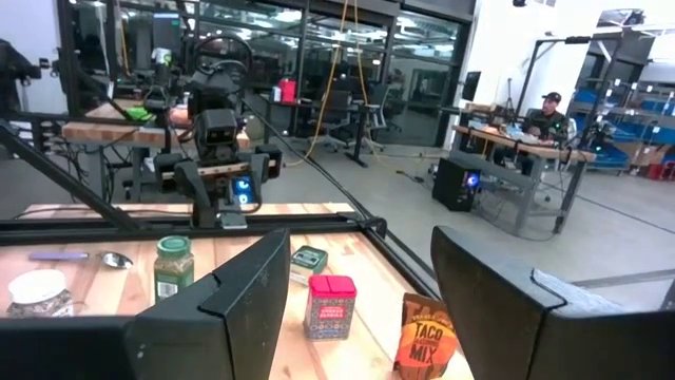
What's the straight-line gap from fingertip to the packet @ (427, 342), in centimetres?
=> Approx. 37.7 centimetres
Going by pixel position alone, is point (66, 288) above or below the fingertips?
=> Below
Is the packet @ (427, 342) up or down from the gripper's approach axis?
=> Down
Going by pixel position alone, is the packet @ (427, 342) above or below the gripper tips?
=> Below
